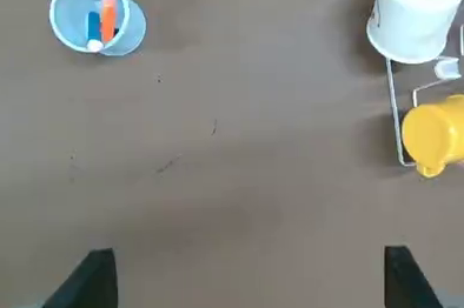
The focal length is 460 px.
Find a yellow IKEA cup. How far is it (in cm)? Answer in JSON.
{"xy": [449, 132], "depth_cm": 46.2}
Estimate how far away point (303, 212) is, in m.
0.618
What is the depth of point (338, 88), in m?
0.620
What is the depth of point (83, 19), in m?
0.566
